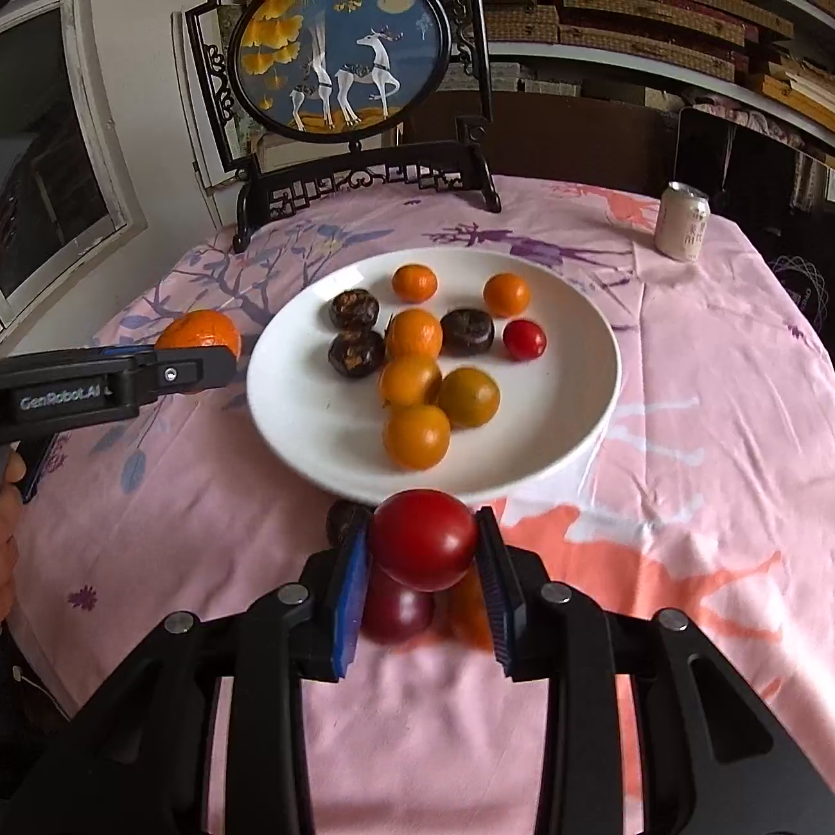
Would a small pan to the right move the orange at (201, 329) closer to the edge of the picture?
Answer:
yes
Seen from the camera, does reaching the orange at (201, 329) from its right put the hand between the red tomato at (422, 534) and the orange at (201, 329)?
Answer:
yes
